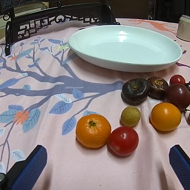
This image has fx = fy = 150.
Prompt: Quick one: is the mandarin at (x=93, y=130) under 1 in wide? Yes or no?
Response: No

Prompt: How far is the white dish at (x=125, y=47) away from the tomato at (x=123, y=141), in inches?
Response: 10.6

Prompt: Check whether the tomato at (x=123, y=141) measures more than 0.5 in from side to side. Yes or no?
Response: Yes

